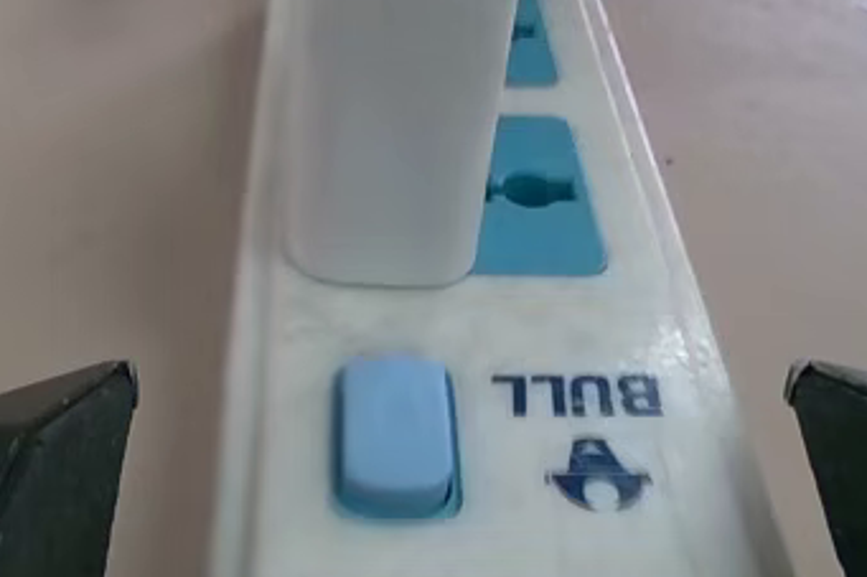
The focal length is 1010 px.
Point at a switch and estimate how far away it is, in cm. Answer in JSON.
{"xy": [390, 435], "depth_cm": 10.3}
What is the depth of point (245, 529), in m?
0.100
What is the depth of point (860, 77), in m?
0.221
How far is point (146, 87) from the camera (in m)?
0.204
